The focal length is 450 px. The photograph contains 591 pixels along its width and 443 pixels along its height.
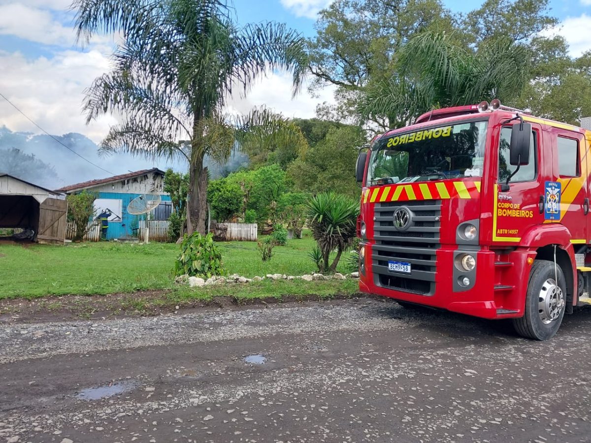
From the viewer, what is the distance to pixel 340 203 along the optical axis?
392 inches

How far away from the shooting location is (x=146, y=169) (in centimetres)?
2480

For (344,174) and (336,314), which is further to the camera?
(344,174)

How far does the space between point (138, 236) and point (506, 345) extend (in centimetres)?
1964

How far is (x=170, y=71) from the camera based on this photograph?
34.4ft

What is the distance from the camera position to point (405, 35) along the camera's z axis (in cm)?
2322

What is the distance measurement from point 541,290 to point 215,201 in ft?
66.3

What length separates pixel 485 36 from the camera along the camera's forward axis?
914 inches

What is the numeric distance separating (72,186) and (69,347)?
21771 millimetres

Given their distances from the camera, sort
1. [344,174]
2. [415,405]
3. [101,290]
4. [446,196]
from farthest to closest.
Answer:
1. [344,174]
2. [101,290]
3. [446,196]
4. [415,405]

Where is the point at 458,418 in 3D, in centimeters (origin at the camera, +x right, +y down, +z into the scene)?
(126, 153, 351)

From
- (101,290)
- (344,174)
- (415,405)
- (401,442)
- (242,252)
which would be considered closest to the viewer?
(401,442)

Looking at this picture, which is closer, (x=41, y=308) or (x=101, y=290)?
(x=41, y=308)

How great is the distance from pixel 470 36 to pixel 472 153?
19024mm

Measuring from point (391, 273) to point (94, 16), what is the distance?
28.4ft

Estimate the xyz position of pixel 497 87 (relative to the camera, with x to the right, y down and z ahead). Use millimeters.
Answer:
(5211, -3459, 11656)

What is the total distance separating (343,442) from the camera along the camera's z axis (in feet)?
10.2

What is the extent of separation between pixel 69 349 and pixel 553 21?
2605cm

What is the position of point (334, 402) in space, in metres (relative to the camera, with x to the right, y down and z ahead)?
(0.32, 1.48, 3.70)

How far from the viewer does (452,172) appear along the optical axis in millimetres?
5711

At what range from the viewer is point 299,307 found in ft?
23.6

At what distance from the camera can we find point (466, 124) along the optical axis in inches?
227
